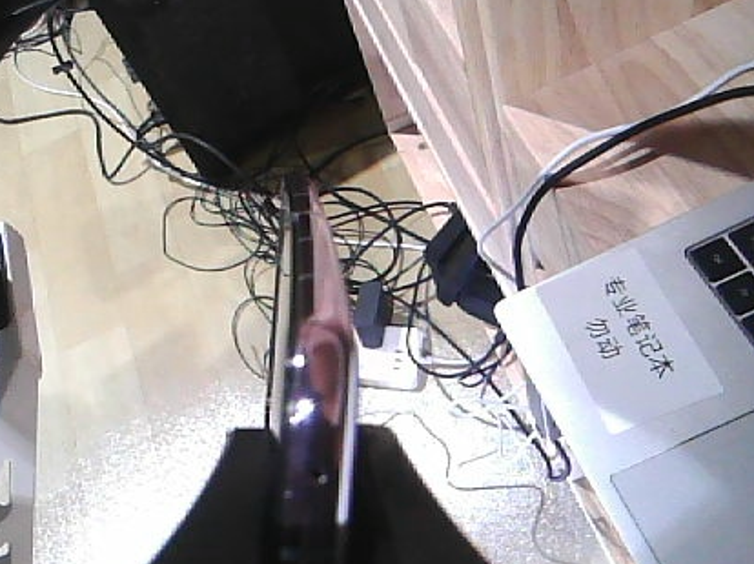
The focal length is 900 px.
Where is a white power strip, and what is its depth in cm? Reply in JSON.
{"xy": [388, 366], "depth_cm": 127.6}
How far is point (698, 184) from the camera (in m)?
0.445
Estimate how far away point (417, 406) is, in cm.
126.5
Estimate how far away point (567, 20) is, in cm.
46.9
